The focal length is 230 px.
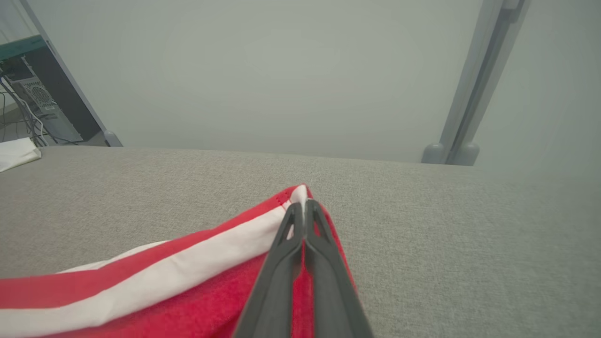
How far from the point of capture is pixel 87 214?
21.7 cm

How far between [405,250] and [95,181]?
330mm

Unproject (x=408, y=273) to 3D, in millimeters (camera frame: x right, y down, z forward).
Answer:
(70, 55, 149)

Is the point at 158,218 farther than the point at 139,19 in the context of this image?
No

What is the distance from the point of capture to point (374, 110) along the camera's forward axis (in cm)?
47.7

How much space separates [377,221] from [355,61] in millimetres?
358

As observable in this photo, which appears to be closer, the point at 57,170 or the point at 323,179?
the point at 323,179

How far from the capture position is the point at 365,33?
39.4cm

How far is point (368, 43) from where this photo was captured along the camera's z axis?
40.2 centimetres

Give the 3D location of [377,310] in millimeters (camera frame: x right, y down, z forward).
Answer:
(45, 70, 133)

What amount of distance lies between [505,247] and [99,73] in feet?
2.75

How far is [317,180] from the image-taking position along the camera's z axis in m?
0.23

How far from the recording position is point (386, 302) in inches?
5.34

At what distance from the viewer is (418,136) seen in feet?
1.61

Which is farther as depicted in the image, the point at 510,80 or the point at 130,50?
the point at 130,50

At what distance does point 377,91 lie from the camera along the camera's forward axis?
451 millimetres

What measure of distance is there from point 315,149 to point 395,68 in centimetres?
24.1

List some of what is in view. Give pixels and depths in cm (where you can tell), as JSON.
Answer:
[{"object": "computer case", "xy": [37, 98]}, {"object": "grey post", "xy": [474, 93], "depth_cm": 41.7}]
